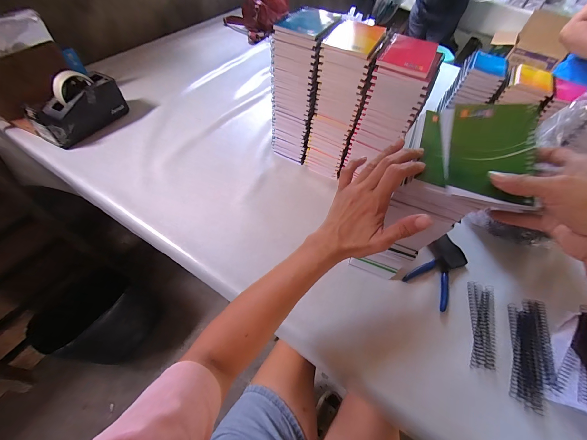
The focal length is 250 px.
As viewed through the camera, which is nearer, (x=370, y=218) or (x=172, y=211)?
(x=370, y=218)

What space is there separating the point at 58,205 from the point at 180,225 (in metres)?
0.690

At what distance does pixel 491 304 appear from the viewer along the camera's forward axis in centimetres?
45.2

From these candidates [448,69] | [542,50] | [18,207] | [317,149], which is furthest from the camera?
[542,50]

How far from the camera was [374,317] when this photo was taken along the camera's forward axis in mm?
441

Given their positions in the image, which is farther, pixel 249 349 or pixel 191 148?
pixel 191 148

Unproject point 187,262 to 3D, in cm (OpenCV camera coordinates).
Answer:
(-20.2, 8.0, 47.5)

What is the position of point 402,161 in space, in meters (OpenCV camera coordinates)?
(0.114, -0.061, 0.258)

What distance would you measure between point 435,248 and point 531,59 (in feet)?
5.624

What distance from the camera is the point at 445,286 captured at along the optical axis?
46.8 centimetres

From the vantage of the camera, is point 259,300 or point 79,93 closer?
point 259,300

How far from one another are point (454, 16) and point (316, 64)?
1.767 meters

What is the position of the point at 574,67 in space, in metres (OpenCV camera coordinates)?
(0.924, -0.501, 0.815)

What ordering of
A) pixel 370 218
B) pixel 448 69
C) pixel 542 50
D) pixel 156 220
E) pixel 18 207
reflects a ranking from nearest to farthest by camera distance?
pixel 370 218
pixel 156 220
pixel 448 69
pixel 18 207
pixel 542 50

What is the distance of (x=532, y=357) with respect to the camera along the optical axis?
15.88 inches

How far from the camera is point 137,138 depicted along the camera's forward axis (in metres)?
0.635

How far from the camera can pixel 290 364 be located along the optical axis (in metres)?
0.541

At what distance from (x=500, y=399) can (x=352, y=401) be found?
0.910 ft

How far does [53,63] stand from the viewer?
65.9 cm

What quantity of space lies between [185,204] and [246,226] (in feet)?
0.450

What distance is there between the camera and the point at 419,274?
0.482 metres

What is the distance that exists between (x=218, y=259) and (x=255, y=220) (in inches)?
4.46

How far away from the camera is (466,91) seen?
2.152 feet
